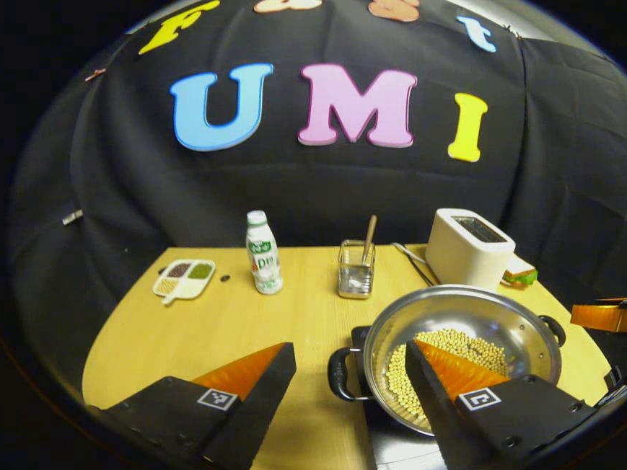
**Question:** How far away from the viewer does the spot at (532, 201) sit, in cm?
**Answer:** Approximately 58.3 centimetres

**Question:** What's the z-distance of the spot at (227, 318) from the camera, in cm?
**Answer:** Approximately 43.9 centimetres

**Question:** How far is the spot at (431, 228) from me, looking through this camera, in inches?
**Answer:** Approximately 30.6 inches

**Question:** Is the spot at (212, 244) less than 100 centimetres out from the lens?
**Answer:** Yes

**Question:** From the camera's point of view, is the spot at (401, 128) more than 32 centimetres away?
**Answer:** Yes

